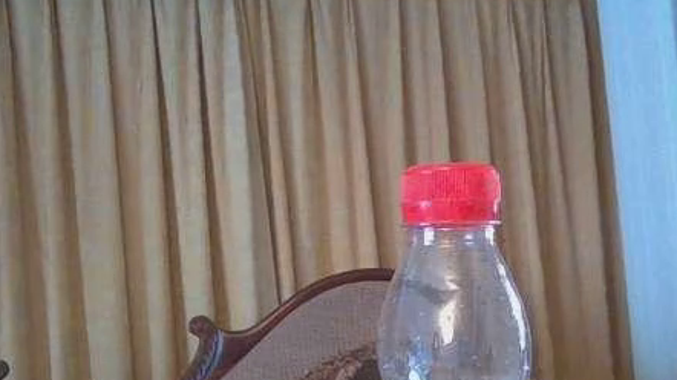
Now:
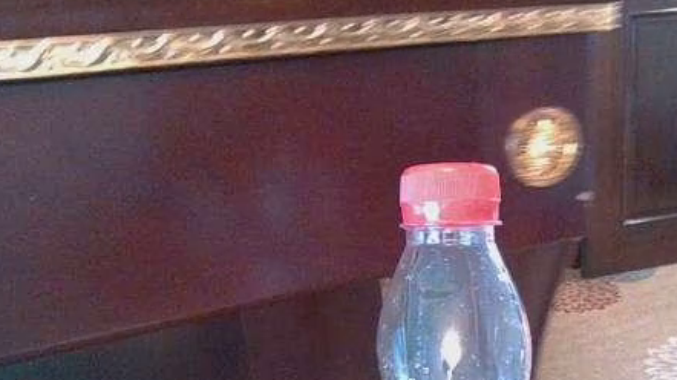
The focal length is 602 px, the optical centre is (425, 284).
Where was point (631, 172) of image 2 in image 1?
out of view
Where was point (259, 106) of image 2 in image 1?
out of view
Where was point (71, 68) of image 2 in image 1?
out of view
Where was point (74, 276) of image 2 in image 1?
out of view
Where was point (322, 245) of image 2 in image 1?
out of view
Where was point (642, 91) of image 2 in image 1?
out of view
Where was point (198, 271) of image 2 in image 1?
out of view
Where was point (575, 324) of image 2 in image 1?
out of view
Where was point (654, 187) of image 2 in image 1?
out of view
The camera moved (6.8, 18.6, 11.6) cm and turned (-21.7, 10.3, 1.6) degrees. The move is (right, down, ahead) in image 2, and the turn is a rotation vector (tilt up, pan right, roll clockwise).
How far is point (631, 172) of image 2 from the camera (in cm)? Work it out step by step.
Same point in image 1: out of view, so can't triangulate
Estimated depth ≈ 188.6 cm
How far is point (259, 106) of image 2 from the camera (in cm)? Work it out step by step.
Same point in image 1: out of view, so can't triangulate
Estimated depth ≈ 25.8 cm
